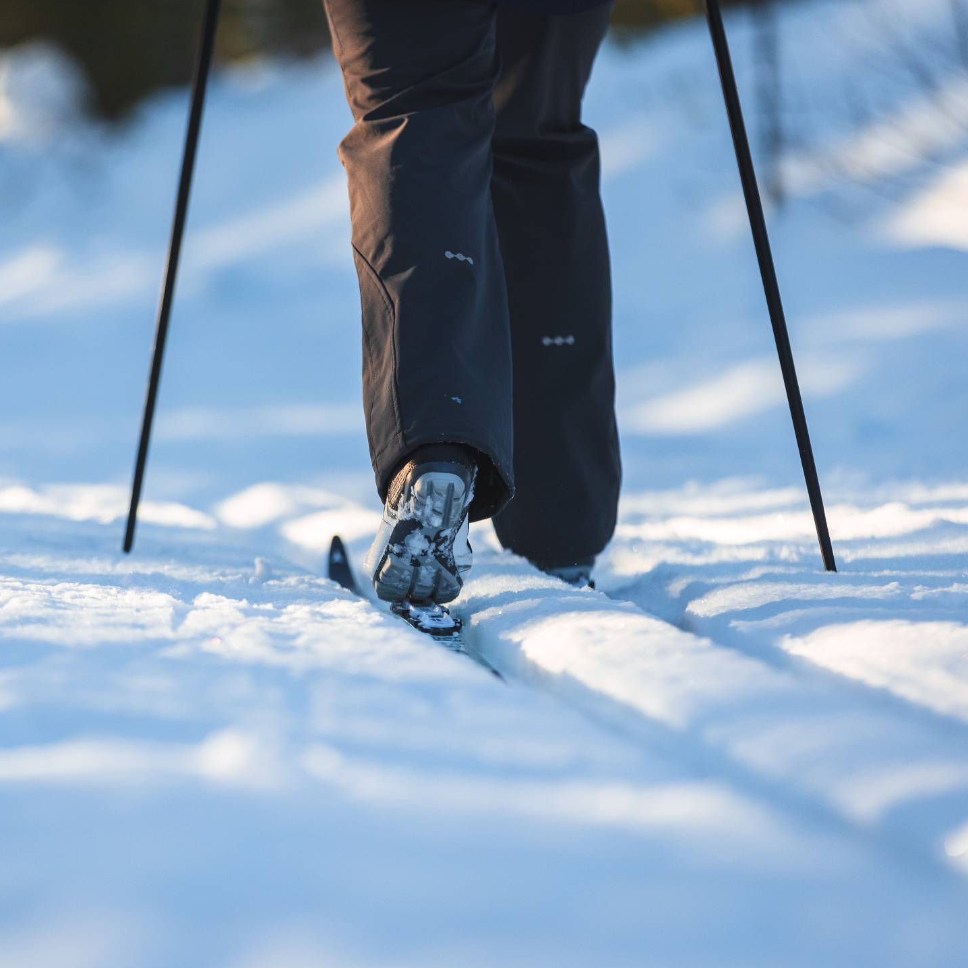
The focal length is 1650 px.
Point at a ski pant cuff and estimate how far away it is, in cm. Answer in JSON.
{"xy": [485, 470], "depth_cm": 223.0}
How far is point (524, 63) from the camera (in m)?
2.579
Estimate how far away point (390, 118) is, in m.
2.273
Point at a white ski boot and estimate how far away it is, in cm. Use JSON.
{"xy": [425, 529], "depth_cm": 217.1}
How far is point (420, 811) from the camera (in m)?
1.563
